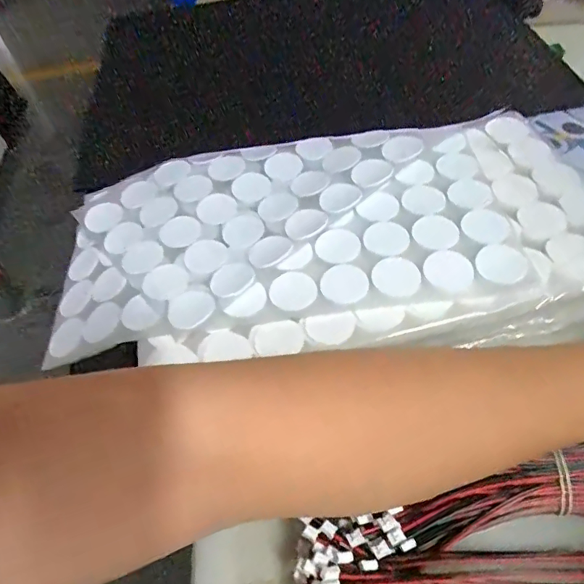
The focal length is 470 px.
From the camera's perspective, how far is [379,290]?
0.902ft

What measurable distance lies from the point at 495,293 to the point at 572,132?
23.1 centimetres

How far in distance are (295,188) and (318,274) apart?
74mm

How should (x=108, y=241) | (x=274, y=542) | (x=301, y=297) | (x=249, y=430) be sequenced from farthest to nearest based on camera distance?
(x=108, y=241) → (x=301, y=297) → (x=274, y=542) → (x=249, y=430)

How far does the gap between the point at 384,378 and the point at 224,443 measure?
0.07 m

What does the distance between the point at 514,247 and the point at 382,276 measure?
8.0 cm

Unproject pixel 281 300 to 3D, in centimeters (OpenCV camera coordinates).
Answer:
(-0.6, 0.5, 27.9)

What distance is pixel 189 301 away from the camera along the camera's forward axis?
0.937 ft

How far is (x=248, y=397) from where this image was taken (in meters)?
0.19

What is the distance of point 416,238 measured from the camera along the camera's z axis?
29.2 centimetres

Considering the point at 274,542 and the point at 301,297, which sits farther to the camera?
the point at 301,297

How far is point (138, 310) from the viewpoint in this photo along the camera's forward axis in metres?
0.29

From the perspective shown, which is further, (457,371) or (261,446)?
(457,371)

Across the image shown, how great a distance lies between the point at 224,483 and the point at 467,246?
0.635 feet

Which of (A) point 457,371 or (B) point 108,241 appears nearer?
(A) point 457,371

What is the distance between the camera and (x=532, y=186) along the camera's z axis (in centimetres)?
31.2

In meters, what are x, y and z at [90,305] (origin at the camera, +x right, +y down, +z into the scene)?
(-0.133, 0.009, 0.312)

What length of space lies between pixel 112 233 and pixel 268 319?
14.0cm

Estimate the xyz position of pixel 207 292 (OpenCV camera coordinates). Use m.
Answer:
(-0.051, 0.000, 0.287)

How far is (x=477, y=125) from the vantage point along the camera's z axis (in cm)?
34.8

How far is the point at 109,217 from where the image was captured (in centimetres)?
34.3

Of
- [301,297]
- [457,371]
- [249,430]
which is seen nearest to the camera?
[249,430]

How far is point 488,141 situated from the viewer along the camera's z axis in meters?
0.34
